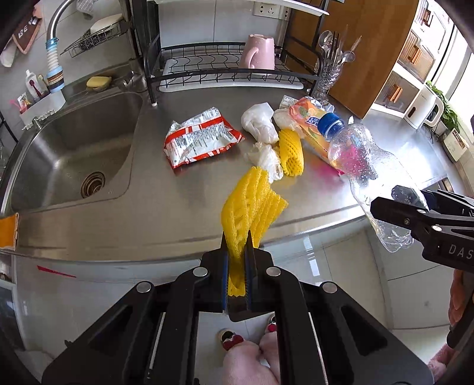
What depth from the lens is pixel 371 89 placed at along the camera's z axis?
33.9cm

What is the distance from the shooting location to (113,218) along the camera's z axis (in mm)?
223

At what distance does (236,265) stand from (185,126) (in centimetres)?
24.1

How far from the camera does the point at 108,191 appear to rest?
245 mm

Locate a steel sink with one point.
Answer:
(74, 148)

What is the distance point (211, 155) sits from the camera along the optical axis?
0.922 ft

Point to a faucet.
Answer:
(54, 64)

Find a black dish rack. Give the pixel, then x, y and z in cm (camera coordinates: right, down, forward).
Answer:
(224,71), at (-2.5, -24.4, 31.4)

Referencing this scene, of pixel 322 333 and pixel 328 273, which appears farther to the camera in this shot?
pixel 328 273

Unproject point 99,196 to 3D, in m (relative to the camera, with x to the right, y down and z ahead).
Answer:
(-0.227, 0.009, 0.240)

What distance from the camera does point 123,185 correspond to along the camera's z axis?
0.251 metres

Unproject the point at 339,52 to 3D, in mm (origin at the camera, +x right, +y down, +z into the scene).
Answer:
(243, -328, 289)

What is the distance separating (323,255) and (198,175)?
3.439 feet

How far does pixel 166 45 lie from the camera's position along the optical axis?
15.86 inches

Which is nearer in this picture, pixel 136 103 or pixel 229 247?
pixel 229 247

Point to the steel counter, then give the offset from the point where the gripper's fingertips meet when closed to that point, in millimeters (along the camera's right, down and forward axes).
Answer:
(178, 218), offset (-80, 3, 105)

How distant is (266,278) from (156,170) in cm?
25.1

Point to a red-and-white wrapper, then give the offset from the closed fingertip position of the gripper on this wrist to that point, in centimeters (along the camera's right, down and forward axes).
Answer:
[198,136], offset (-6.2, -12.2, 15.0)

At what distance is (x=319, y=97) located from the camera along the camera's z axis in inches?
16.86

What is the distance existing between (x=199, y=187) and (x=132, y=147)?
0.527ft

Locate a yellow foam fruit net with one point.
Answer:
(251, 204)

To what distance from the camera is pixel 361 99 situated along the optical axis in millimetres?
385

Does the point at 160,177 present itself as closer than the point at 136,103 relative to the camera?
Yes
